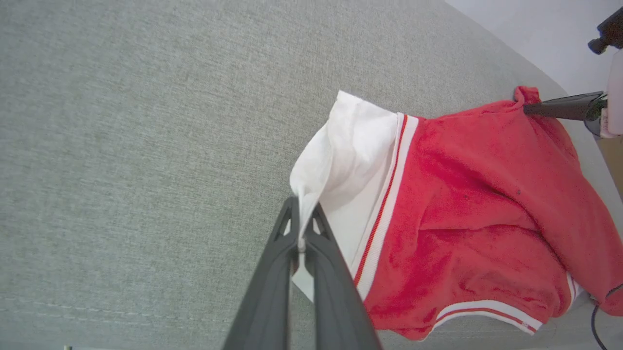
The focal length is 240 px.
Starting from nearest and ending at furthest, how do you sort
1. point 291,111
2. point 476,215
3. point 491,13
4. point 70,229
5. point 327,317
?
1. point 327,317
2. point 70,229
3. point 291,111
4. point 476,215
5. point 491,13

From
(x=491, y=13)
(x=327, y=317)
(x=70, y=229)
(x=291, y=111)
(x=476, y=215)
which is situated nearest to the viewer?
(x=327, y=317)

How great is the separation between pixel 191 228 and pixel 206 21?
0.141m

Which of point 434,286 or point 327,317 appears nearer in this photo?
point 327,317

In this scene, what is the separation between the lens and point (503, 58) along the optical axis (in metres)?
0.354

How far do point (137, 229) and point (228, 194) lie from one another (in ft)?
0.166

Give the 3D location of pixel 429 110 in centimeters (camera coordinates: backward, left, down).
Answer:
(-22.1, -11.1, -7.1)

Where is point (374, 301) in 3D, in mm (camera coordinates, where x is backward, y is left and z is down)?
(-156, -42, 76)

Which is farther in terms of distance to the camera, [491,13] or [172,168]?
[491,13]

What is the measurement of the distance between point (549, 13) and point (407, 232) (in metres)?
0.726

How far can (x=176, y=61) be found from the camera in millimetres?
147

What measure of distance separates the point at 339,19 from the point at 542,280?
1.036 ft

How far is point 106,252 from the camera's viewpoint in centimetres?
12.1

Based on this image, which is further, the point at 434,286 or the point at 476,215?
the point at 476,215

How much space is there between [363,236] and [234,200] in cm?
8.7

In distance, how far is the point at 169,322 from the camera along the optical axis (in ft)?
0.418

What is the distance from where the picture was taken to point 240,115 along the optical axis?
154 millimetres

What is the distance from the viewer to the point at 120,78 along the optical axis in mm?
134

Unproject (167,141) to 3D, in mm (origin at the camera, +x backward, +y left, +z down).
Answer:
(-137, 83, -26)

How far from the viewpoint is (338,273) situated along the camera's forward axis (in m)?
0.069

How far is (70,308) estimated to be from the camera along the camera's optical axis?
113 mm

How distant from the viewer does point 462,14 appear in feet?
1.171

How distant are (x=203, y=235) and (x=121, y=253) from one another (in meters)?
0.042
